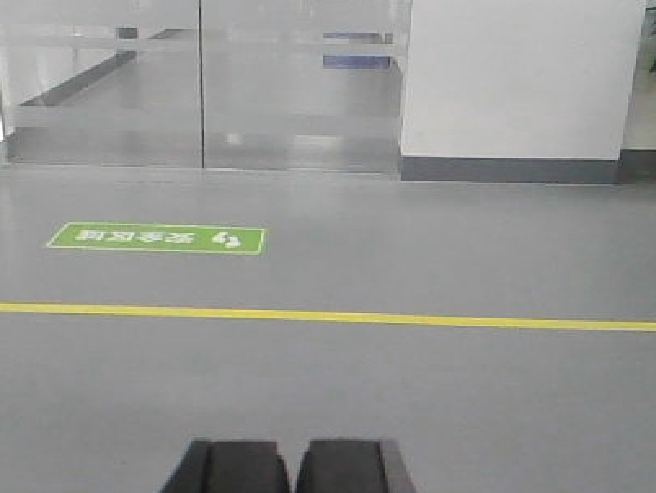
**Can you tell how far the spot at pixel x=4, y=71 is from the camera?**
~3.506 metres

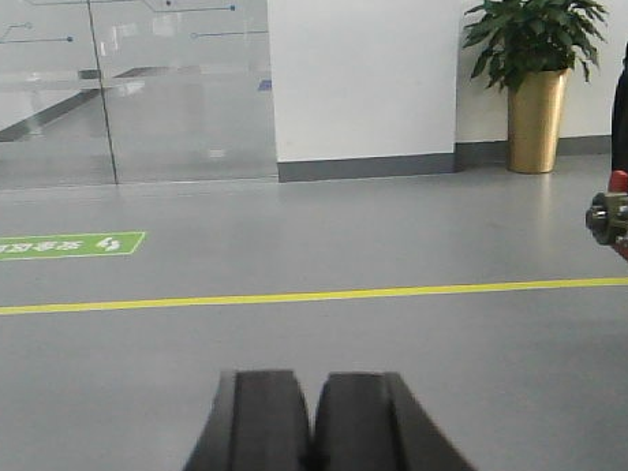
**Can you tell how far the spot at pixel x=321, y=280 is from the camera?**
~2.415 metres

